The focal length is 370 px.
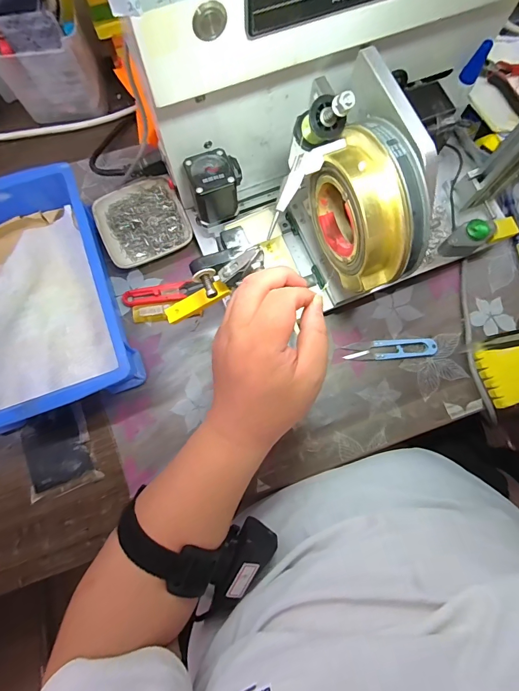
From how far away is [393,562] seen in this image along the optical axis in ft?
0.88

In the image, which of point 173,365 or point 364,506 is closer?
point 364,506

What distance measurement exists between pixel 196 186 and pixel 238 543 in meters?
0.31

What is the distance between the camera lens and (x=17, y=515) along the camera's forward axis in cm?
37.8

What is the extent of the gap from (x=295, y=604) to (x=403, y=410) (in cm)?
22.3

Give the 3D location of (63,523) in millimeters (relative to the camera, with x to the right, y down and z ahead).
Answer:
(-201, 183, 375)

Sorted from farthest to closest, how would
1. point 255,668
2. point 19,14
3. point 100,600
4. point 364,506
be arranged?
point 19,14, point 364,506, point 100,600, point 255,668

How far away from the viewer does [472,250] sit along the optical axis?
1.335ft

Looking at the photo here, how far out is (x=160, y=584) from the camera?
10.33 inches

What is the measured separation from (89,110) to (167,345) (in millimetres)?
327

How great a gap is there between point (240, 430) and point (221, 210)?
0.25 m

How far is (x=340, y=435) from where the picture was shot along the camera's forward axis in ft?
1.30

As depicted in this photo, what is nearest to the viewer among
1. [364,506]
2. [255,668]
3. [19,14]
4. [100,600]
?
[255,668]

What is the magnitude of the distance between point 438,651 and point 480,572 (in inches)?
2.53

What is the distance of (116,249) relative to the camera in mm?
430

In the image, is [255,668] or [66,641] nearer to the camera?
[255,668]

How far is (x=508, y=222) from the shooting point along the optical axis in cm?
41.6

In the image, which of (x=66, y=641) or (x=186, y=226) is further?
(x=186, y=226)

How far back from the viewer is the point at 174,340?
418mm

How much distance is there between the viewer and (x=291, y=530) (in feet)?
1.10

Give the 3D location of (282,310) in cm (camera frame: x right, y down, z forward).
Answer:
(1.5, -2.2, 23.0)

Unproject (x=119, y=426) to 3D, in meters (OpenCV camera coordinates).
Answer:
(-0.153, 0.088, 0.398)

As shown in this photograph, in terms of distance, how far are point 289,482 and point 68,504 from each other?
231mm
